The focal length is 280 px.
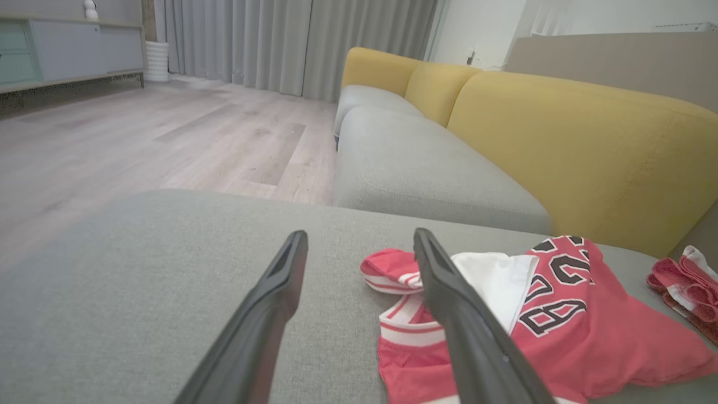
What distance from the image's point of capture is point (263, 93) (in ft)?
10.741

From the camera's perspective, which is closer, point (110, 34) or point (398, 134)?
point (398, 134)

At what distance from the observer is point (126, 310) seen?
226mm

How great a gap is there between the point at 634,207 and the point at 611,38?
83.4 cm

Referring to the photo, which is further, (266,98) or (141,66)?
(266,98)

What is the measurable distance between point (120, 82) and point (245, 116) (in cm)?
137.2

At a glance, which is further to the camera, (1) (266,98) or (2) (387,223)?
(1) (266,98)

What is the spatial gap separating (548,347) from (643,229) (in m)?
0.691

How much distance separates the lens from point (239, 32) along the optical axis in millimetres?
3168

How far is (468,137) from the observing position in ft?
4.483

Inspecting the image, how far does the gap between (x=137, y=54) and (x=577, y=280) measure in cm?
322.5

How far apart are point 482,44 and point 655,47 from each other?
4.487 feet

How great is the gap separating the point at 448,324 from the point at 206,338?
0.216 meters

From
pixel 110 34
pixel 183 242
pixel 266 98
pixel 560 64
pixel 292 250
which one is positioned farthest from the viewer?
pixel 266 98

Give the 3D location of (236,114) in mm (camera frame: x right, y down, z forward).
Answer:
(-989, -805, 2205)

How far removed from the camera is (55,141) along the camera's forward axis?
122.9cm

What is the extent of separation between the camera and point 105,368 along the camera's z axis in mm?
185

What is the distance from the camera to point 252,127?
1993mm

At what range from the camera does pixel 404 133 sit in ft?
3.575

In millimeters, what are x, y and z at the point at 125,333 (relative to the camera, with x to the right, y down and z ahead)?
(-185, 95, 209)

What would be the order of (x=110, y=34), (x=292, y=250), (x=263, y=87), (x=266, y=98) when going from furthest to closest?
(x=263, y=87) > (x=266, y=98) > (x=110, y=34) > (x=292, y=250)

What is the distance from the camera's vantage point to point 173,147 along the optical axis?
143.1cm

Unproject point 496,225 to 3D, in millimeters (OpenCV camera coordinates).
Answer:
(349, 29, 693)
